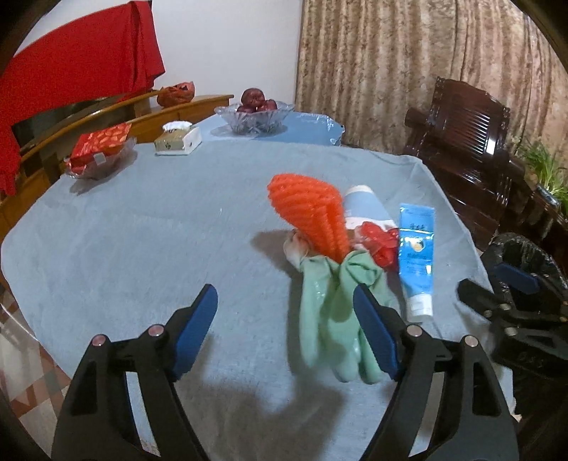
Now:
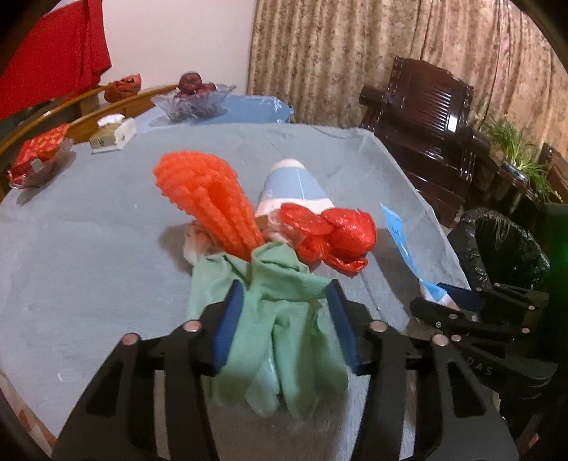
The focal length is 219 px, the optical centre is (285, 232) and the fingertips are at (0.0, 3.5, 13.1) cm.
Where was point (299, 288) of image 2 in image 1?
[378, 286]
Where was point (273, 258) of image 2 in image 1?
[359, 262]
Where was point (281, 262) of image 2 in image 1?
[364, 265]
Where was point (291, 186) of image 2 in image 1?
[366, 208]
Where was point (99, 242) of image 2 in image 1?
[187, 238]
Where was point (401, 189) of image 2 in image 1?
[445, 214]
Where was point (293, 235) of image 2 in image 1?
[370, 246]
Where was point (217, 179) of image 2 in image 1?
[333, 200]
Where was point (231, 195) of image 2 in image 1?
[339, 213]
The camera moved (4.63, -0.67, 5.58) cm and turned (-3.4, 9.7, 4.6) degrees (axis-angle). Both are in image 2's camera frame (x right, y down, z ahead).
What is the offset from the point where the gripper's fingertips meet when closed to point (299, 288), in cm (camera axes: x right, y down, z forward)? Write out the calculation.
Match in image 1: (378, 286)
Lens distortion: too large to triangulate
Depth by eye ≈ 13.4 cm
Right of the camera = (x - centre x) × depth / focal length = (299 - 285) × 13.4 / 219 = 0.9 cm
Down from the camera = (y - centre y) × depth / focal length = (288 - 232) × 13.4 / 219 = 3.4 cm
From the fingertips = (right, down, depth) - fingertips = (0.9, 3.4, 13.4) - (0.0, 3.5, 13.1) = (0.9, -0.1, 0.3) cm
Would the fingertips close on that exact spot? yes
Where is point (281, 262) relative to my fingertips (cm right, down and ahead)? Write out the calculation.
Match in image 1: (364, 265)
Lens distortion: too large to triangulate
Depth by eye ≈ 15.4 cm
Right of the camera = (x - centre x) × depth / focal length = (281 - 285) × 15.4 / 219 = -0.3 cm
Down from the camera = (y - centre y) × depth / focal length = (262 - 232) × 15.4 / 219 = 2.1 cm
From the fingertips = (right, down, depth) - fingertips = (-0.3, 2.1, 15.4) - (0.0, 3.5, 13.1) = (-0.3, -1.4, 2.3) cm
Would the fingertips close on that exact spot? no
